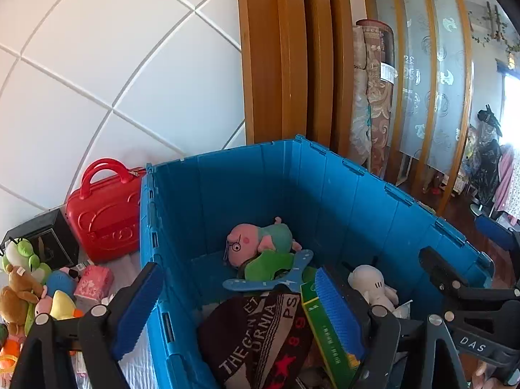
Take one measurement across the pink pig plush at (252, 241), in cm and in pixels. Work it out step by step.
Real span ≈ 18.0 cm
Opposite edges: (226, 249), (290, 231)
Span in pixels = √((290 - 226)² + (249 - 231)²) = 66 px
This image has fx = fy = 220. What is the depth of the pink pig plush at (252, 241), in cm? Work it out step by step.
Depth = focal length · real span / span in pixels = 220 · 18.0 / 66 = 60.0 cm
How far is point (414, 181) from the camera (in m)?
0.961
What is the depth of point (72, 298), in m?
0.436
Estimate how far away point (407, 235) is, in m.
0.285
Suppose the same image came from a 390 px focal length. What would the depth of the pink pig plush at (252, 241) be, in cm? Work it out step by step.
Depth = focal length · real span / span in pixels = 390 · 18.0 / 66 = 106.4 cm
